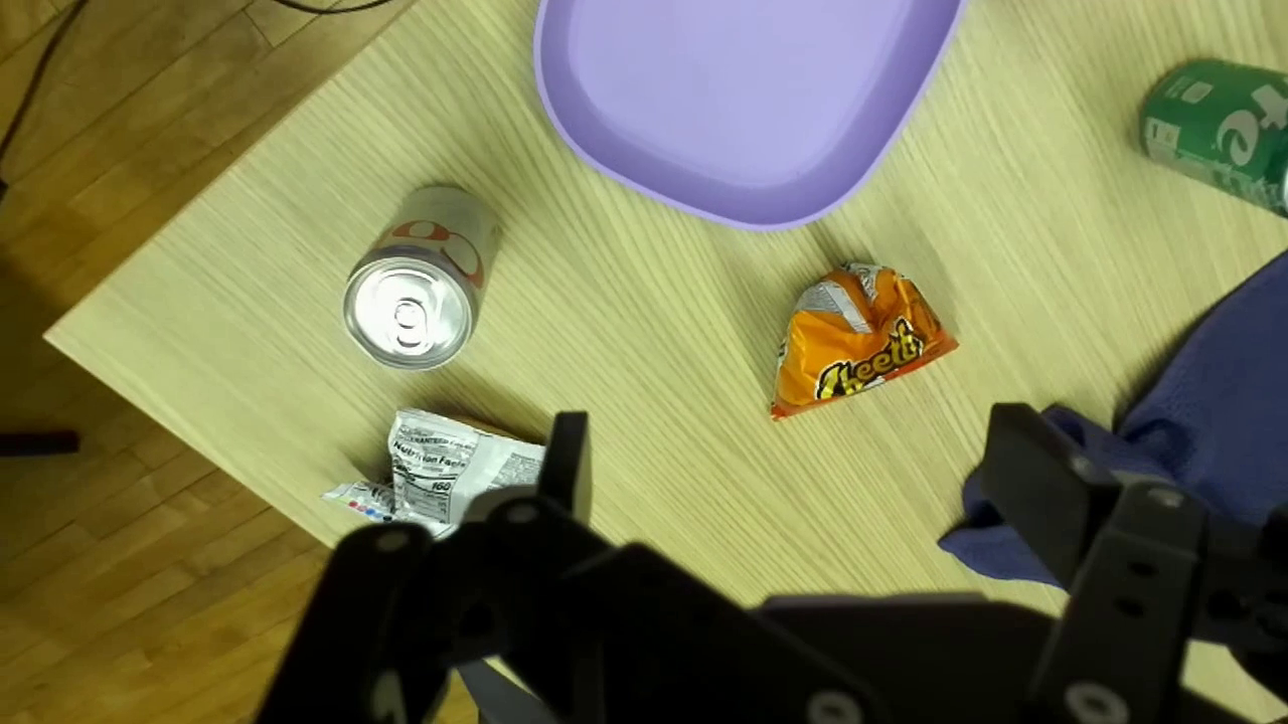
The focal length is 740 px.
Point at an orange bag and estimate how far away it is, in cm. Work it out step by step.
Location: (854, 342)
Edge pixels: (822, 278), (869, 389)
Size in pixels = √((869 - 822)² + (389 - 278)²) = 121 px
Real size ≈ 6.5 cm
Distance = focal length × real size / size in pixels = 740 × 6.5 / 121 = 39.8 cm
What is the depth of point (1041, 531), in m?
0.138
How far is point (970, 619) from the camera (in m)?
0.094
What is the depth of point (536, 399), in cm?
46.0
